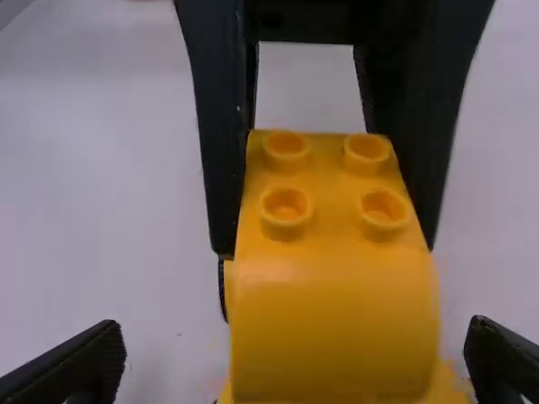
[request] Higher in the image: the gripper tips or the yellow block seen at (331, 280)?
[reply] the yellow block seen at (331, 280)
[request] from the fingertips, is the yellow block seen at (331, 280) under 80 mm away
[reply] yes
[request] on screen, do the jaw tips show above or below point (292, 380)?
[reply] above
